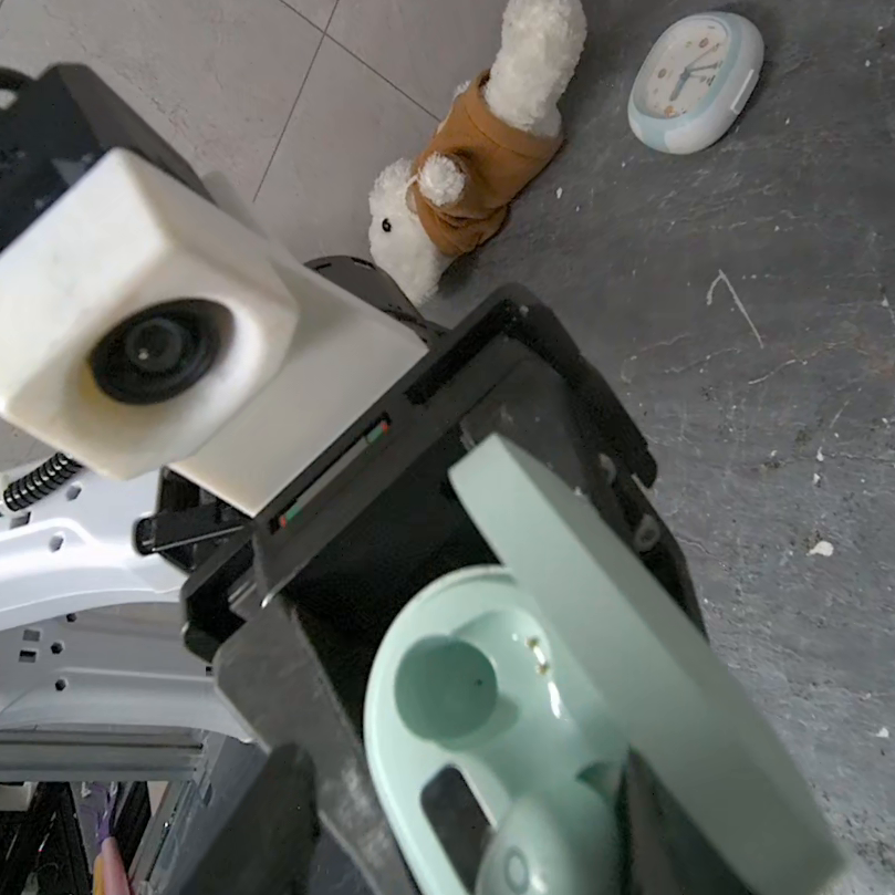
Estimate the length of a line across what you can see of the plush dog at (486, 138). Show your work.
Actual size ~ 9.4 cm
Edges: (449, 111), (535, 175)
Size in the image = sqrt((535 - 449)**2 + (175 - 111)**2) = 107 px
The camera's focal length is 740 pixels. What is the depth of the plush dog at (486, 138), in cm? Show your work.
Distance from the camera = focal length * actual size / size in the image = 740 * 9.4 / 107 = 65.0 cm
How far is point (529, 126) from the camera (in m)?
0.649
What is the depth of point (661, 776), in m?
0.080
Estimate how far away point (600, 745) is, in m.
0.104
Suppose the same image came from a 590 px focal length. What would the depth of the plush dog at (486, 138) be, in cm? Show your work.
Distance from the camera = focal length * actual size / size in the image = 590 * 9.4 / 107 = 51.8 cm
